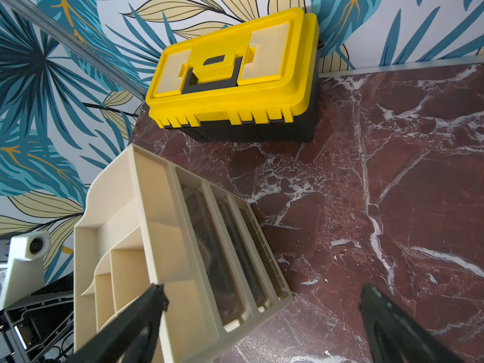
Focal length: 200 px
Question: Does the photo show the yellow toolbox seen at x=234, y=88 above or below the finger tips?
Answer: Above

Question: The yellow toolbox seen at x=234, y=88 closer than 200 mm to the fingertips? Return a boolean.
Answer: False

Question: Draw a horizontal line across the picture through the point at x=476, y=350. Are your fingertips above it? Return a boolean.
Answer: True

